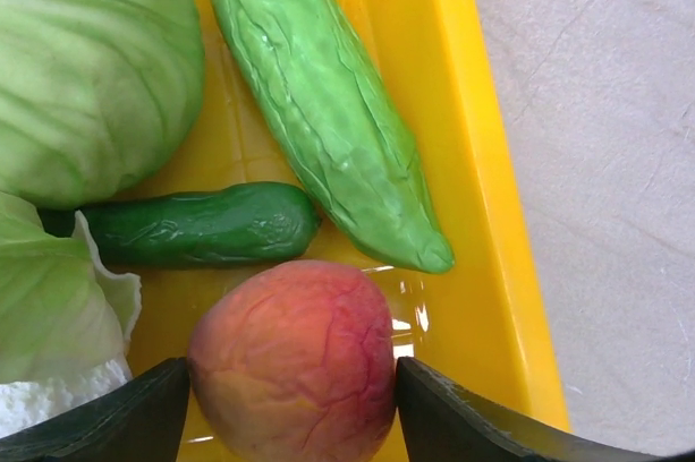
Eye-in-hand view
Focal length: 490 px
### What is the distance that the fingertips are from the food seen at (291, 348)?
30 millimetres

